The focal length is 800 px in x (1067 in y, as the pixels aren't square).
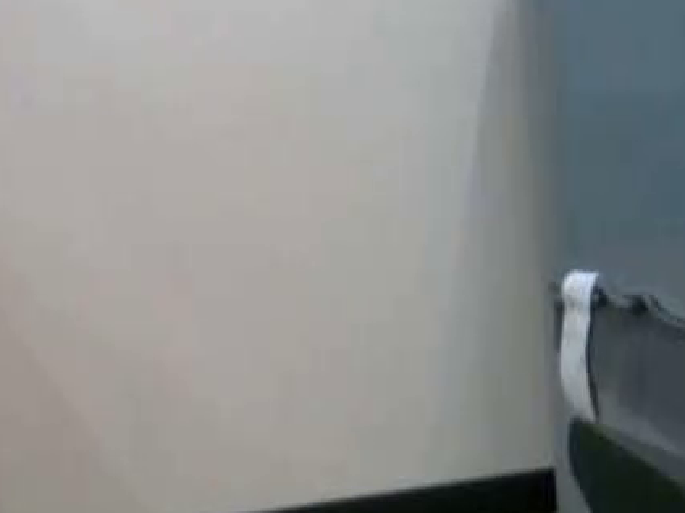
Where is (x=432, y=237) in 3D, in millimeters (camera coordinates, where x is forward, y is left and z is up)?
(1088, -111, 16)

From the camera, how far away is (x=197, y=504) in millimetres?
1109

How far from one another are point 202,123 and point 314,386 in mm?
307

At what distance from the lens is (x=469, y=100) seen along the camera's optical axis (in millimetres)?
1077

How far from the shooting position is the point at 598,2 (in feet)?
3.009

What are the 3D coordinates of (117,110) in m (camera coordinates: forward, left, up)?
(1.070, 0.307, 0.150)

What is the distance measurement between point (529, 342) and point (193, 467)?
47.0 centimetres

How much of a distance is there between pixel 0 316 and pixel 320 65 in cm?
51.9

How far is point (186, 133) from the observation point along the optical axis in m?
1.074

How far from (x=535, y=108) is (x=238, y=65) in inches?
14.54

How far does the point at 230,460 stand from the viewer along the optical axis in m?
1.105

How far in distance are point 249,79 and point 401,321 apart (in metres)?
0.314

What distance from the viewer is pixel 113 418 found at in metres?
1.098

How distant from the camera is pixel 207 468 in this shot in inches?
43.50

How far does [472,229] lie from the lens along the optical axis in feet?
3.573

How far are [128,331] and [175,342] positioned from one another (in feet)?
0.223

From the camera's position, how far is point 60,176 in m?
1.074

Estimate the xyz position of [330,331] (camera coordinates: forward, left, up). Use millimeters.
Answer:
(1095, 19, -77)
